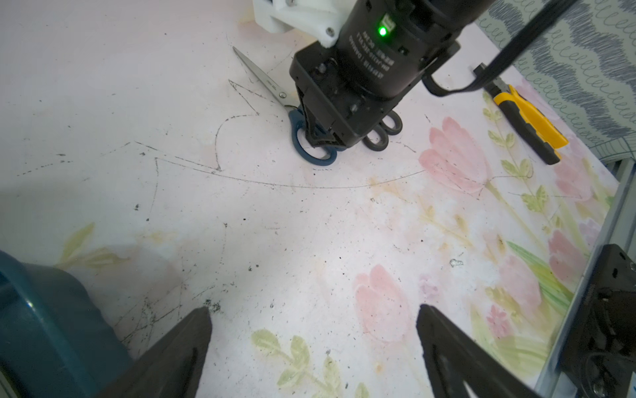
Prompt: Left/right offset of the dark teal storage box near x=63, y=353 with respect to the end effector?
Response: left by 12.0 cm

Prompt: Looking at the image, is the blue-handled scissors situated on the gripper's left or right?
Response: left

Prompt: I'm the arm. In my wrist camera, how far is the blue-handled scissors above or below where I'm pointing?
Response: up by 6.2 cm

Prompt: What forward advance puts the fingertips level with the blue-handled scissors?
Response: 20.6 cm

